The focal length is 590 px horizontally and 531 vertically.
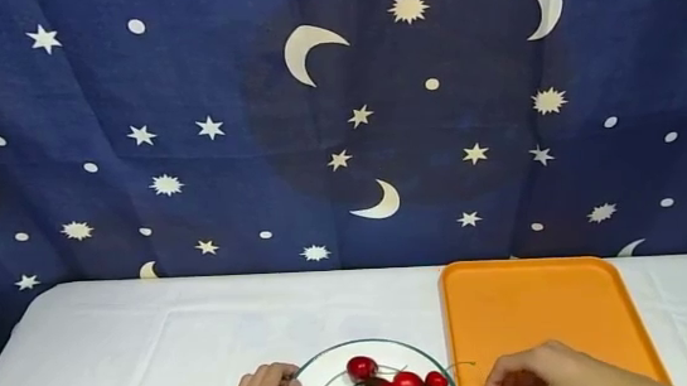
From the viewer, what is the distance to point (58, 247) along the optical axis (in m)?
0.752

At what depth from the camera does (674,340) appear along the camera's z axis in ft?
2.070

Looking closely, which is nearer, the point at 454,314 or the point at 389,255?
the point at 454,314

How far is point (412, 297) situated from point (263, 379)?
0.691 feet

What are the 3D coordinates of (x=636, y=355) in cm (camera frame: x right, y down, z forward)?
(30.7, 19.0, 61.0)

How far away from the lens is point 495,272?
72.8 centimetres

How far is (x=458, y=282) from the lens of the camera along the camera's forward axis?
0.719 metres

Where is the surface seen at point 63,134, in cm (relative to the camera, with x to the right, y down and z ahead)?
(-28.3, -6.7, 61.5)

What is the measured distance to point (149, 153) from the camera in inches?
24.51

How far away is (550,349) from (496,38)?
32.5cm

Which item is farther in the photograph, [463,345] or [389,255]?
[389,255]

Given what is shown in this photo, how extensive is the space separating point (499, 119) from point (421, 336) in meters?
0.278

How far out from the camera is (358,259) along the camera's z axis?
76.3cm

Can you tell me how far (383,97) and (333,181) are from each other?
0.123 m

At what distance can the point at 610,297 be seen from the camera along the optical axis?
681 millimetres

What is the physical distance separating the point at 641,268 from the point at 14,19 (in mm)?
738

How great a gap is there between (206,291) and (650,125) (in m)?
0.565

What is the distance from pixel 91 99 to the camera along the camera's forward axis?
58.1 cm

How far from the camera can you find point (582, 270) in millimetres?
719

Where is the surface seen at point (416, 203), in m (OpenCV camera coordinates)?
(0.086, 0.014, 0.695)
